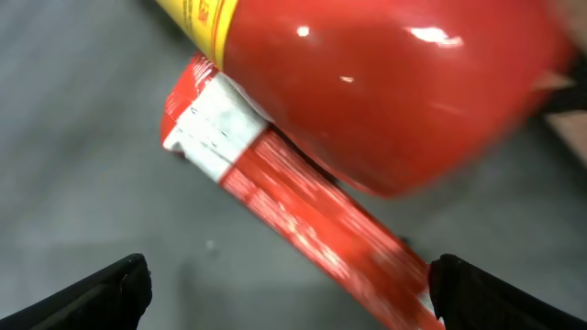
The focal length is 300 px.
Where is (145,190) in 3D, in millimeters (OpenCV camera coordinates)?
(-57, 9, 114)

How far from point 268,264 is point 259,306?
18 millimetres

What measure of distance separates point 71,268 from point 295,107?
0.389ft

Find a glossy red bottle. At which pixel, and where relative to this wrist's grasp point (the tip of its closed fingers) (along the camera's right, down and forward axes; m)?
[385,82], offset (0.017, -0.048, -0.045)

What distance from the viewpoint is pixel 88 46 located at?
10.8 centimetres

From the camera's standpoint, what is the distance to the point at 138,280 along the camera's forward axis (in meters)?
0.090

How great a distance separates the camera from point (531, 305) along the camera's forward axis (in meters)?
0.062

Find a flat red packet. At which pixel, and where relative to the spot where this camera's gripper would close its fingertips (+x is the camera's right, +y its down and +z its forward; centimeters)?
[293, 202], offset (0.1, -2.1, 0.7)

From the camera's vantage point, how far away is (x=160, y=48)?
0.108 metres

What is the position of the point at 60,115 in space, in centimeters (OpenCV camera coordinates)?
(-8.8, -1.9, 11.1)

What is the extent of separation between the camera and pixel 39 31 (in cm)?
10.8

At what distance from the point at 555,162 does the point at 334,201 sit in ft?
0.282

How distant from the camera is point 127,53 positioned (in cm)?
10.8

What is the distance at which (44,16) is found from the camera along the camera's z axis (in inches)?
4.23

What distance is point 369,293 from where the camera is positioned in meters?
0.106

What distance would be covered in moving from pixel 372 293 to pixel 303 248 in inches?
1.18
